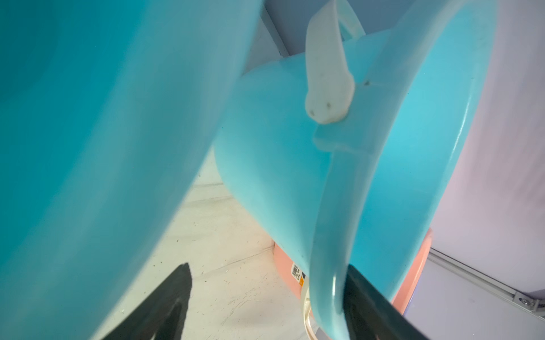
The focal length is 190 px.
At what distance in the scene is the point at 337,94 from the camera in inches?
2.72

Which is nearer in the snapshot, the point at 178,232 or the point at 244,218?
the point at 178,232

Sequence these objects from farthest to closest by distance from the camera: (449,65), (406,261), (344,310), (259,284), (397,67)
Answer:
(259,284), (406,261), (449,65), (344,310), (397,67)

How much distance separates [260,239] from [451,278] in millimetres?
680

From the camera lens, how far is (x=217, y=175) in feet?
0.76

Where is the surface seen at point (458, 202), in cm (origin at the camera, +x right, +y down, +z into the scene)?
(32.9, 5.6, 33.0)

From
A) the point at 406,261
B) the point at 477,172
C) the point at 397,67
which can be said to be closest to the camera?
the point at 397,67

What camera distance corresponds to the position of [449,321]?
1.869ft

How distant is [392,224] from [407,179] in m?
0.05

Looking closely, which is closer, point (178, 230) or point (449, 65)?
point (449, 65)

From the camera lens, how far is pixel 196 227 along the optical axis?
232 millimetres

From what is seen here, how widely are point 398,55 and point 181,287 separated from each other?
4.65 inches

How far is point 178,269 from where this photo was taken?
0.09 m

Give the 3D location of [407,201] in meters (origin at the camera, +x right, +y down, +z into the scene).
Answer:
(0.148, 0.034, 0.204)

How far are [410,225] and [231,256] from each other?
0.748 feet

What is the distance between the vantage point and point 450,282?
59.9 centimetres

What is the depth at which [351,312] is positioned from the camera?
0.08m

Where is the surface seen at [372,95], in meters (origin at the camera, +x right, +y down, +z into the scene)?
(0.035, -0.023, 0.064)

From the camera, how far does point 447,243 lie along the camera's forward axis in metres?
0.46

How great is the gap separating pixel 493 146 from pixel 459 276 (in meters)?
0.53

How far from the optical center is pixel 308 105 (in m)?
0.08

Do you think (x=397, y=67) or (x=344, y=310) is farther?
(x=344, y=310)

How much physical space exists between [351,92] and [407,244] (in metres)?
0.20
